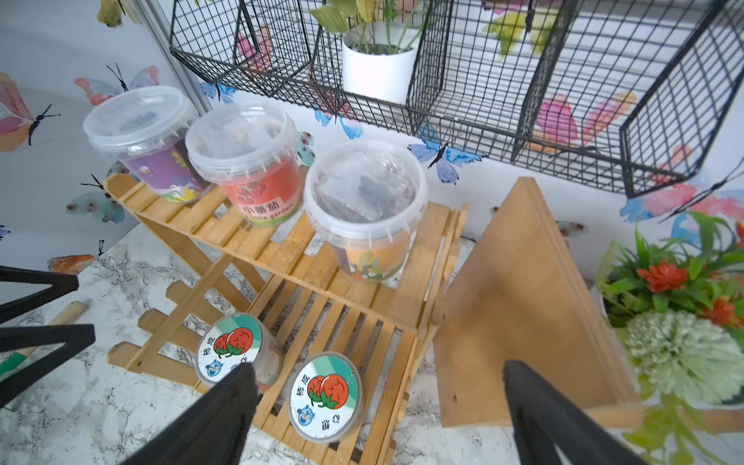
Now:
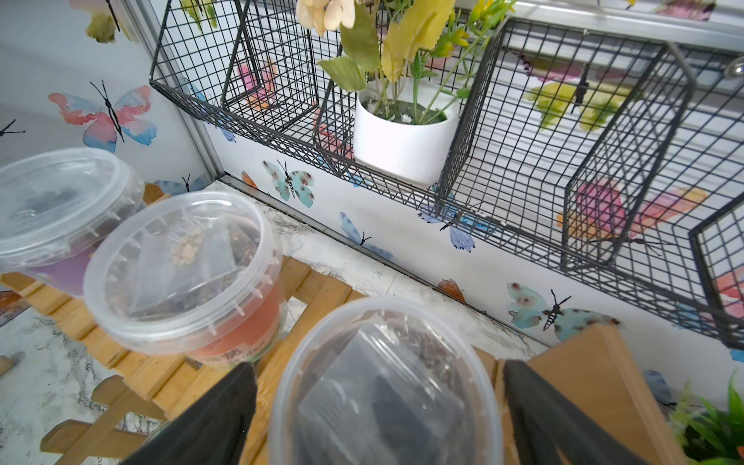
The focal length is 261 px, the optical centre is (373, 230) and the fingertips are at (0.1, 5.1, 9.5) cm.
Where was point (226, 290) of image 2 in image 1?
[267, 145]
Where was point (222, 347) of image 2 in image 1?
[267, 195]
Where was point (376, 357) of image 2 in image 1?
[361, 168]
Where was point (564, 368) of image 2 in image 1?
[504, 219]
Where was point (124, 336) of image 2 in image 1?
[215, 170]
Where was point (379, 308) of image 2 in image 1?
[361, 148]
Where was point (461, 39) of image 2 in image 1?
out of view
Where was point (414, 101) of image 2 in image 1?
[389, 42]
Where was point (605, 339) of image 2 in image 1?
[526, 185]
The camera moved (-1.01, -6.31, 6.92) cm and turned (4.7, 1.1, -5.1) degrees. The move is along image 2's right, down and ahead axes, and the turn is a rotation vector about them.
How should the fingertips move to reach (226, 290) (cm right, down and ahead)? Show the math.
In image 1: (267, 145)
Lens distortion: small, but non-square pixels can throw off triangulation
Depth ≈ 9.6 cm
Right of the camera = (x - centre x) * depth / focal length = (226 - 373) * 9.6 / 261 = -5.4 cm
Down from the camera = (y - centre y) * depth / focal length = (290 - 230) * 9.6 / 261 = 2.2 cm
From the fingertips = (right, down, depth) - fingertips = (-5.4, 2.2, 9.6) - (0.1, 5.1, 9.5) = (-5.5, -2.9, 0.1) cm
Between the fingers? no
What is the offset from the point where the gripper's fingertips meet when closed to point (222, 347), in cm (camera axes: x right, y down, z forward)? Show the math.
In image 1: (267, 195)
Lens distortion: small
Without the rotation = (267, 195) rotated by (-4.7, -1.1, 5.1) degrees = (265, 207)
Shift in y = 207 - 347 = -140 px
Pixels from centre = 207 - 230 = -23 px
Depth = (focal length * move down - pixels from centre * move ahead) / shift = (261 * (-6.31) - (-23) * 6.92) / (-140) = (-1646.91 - (-159.16)) / (-140) = -1487.75 / (-140) = 10.6 cm
Right of the camera ≈ -6.2 cm
Down from the camera ≈ 4.4 cm
From the fingertips = (right, down, depth) - fingertips = (-6.2, 4.4, 10.6) - (0.1, 5.1, 9.5) = (-6.3, -0.7, 1.1) cm
Between the fingers? no
